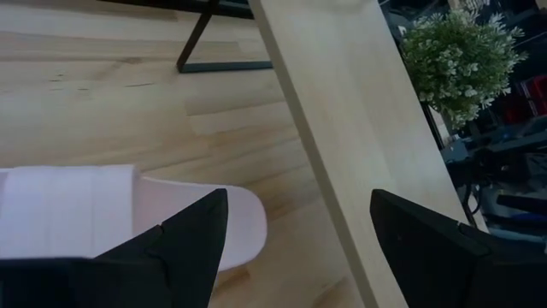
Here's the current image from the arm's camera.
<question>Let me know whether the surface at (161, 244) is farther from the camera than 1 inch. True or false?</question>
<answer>true</answer>
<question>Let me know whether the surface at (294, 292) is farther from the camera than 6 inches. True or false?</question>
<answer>true</answer>
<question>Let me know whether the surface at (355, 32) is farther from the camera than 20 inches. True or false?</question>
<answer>false</answer>
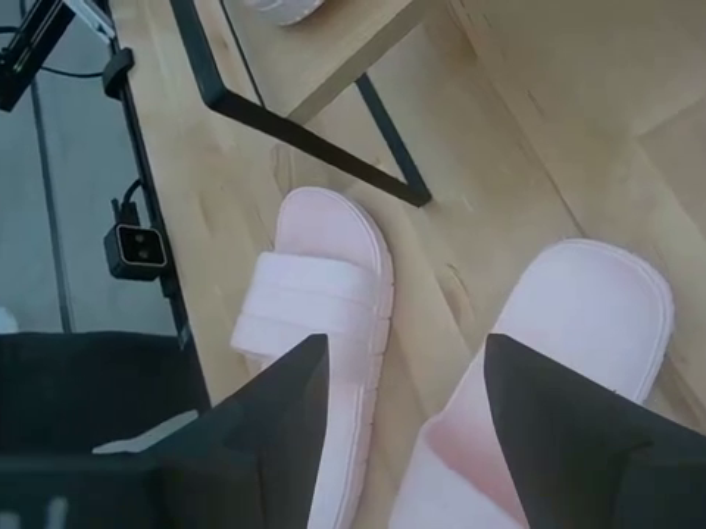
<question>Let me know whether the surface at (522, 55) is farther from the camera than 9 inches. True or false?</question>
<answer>true</answer>
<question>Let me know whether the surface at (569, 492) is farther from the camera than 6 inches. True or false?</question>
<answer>false</answer>
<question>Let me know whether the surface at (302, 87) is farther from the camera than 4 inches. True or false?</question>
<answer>true</answer>
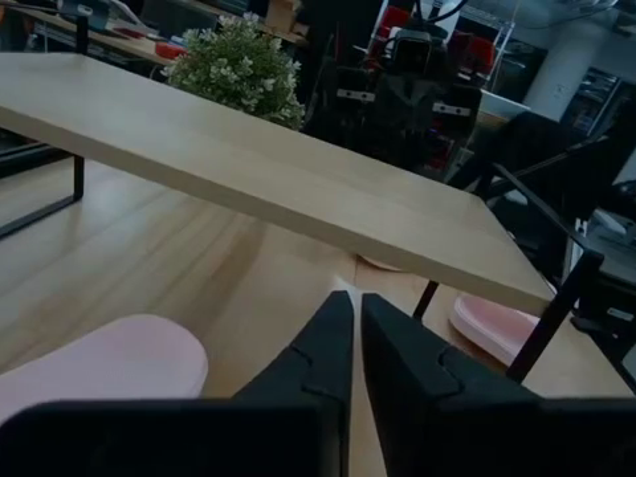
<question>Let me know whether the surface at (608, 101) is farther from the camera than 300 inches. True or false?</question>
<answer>false</answer>
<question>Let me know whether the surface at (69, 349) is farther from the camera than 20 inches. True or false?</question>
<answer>false</answer>
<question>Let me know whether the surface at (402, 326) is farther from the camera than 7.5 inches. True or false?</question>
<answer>false</answer>
